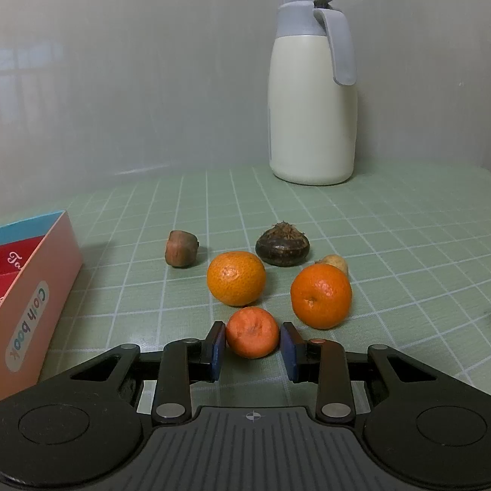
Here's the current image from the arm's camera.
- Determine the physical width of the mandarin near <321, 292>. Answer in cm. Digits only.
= 3.7
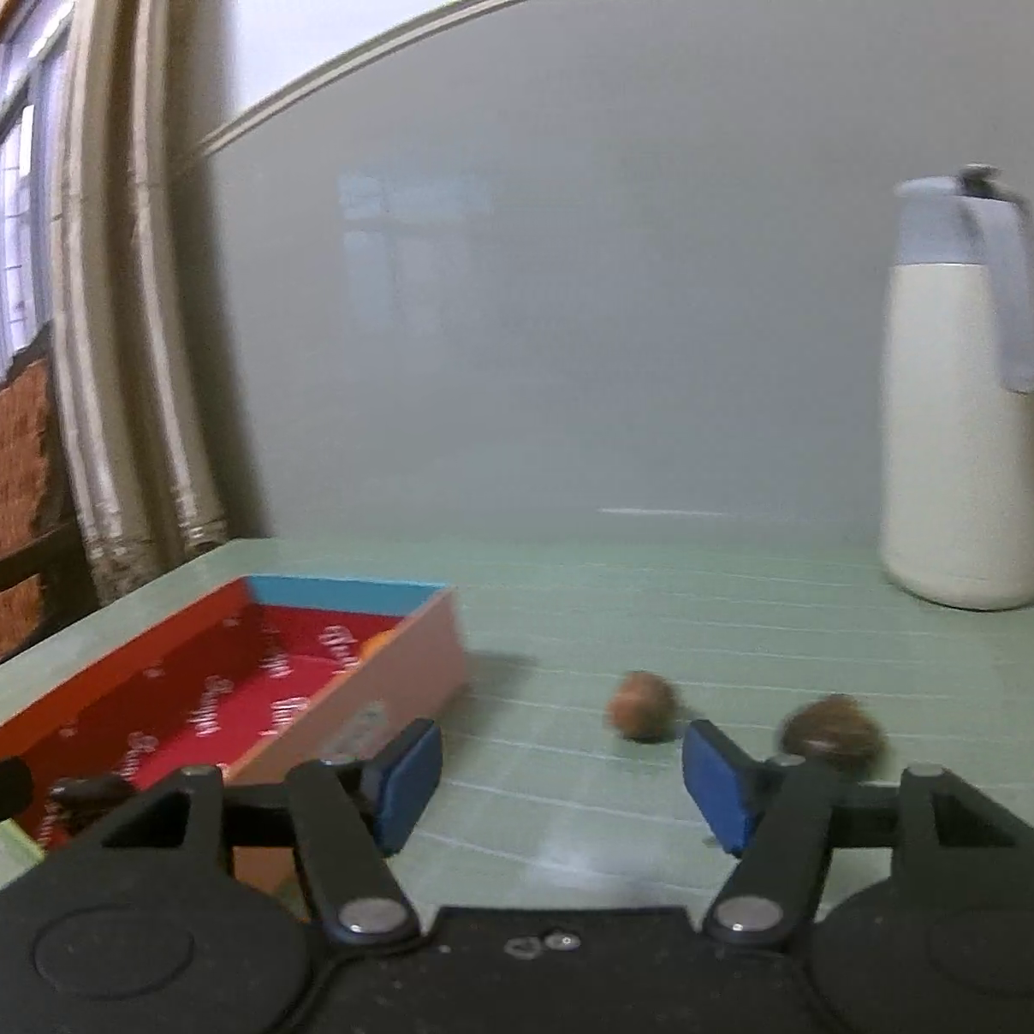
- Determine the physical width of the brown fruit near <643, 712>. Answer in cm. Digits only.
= 3.0
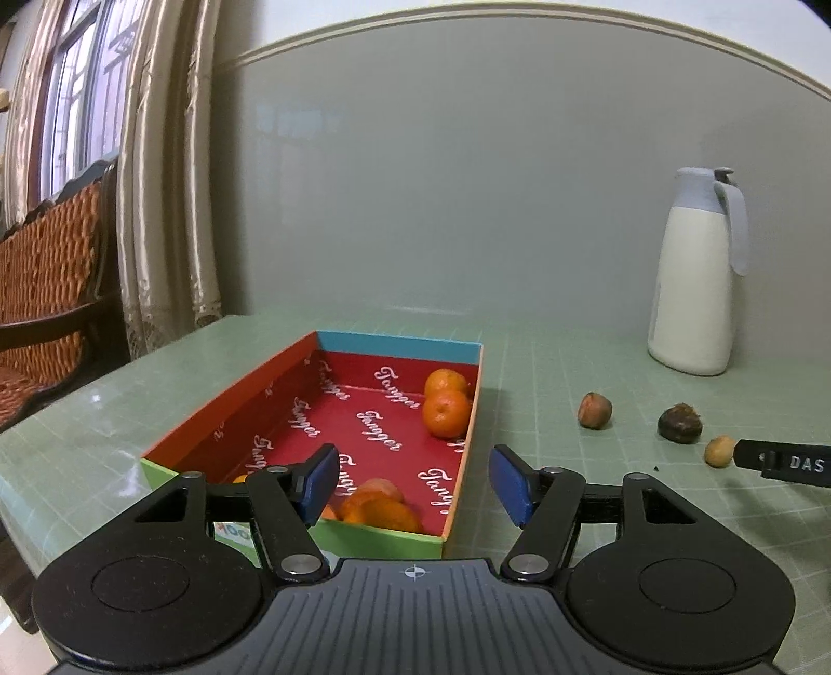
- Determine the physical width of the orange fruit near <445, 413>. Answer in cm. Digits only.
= 3.7
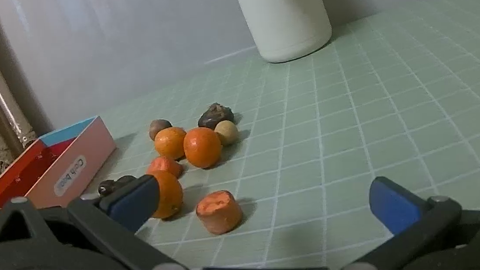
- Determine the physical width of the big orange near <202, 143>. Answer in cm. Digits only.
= 3.7
